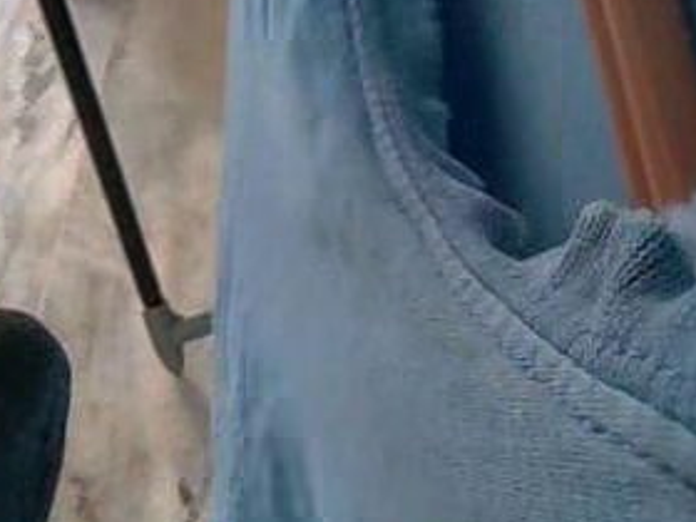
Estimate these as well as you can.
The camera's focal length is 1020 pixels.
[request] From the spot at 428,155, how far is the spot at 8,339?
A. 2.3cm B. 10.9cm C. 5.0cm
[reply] C
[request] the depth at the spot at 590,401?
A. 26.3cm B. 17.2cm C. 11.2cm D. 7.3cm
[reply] D
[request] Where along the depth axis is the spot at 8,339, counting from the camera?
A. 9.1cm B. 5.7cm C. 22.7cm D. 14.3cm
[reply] A
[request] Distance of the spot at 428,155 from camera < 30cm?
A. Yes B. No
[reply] A
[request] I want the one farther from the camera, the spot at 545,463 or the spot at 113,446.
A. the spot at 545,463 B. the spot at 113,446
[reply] B
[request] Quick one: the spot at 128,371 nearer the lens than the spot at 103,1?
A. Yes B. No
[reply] A
